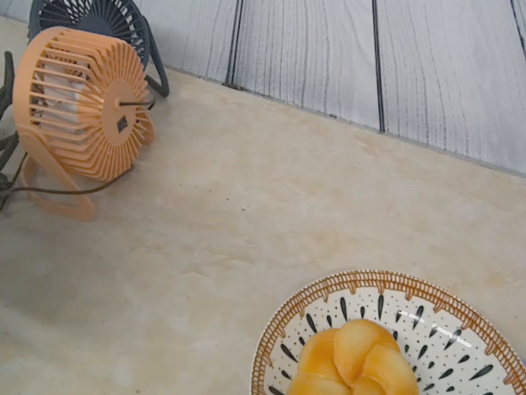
Q: Suppose I mirror this picture across its horizontal axis. Would the orange fan then appear on the left or right?
A: Left.
Q: One statement says the orange fan is right of the image centre; another says it is left. Which should be rejected, the first or the second?
A: The first.
